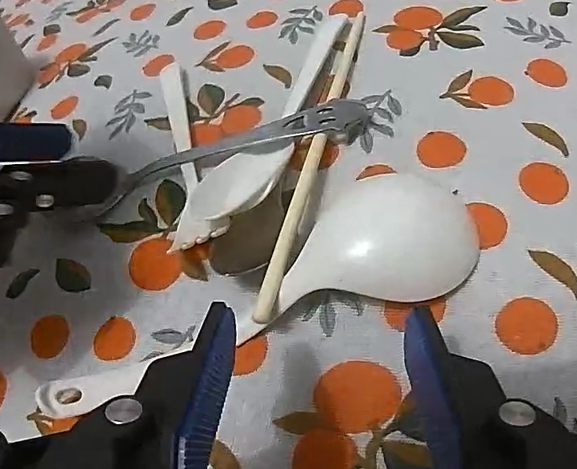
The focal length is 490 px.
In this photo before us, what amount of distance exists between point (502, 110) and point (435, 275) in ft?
0.306

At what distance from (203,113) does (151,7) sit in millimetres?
148

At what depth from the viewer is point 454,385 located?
0.088 meters

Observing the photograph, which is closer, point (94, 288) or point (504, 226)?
point (504, 226)

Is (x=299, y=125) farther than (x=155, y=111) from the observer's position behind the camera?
No

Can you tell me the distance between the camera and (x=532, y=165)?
7.13 inches

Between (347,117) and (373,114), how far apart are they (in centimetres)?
1.3

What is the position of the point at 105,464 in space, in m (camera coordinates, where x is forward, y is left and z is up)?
(0.067, 0.029, -0.036)

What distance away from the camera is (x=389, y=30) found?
250 mm

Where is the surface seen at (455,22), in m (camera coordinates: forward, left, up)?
(0.242, -0.091, 0.116)

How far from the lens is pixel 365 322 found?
16.4 cm

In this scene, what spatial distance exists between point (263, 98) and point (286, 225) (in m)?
0.090

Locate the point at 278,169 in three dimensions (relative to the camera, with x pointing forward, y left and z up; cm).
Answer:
(19.7, 0.4, 2.6)

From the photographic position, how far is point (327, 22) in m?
0.261

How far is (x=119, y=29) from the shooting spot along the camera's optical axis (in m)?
0.324

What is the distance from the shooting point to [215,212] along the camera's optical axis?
18.7 centimetres

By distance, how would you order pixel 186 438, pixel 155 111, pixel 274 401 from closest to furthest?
pixel 186 438
pixel 274 401
pixel 155 111

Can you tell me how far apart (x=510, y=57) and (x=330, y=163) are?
11.1 cm

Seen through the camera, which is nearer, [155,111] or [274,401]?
[274,401]

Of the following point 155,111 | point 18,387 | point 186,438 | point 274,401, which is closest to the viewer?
point 186,438

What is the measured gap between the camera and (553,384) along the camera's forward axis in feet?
0.443

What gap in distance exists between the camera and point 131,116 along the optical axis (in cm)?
25.8
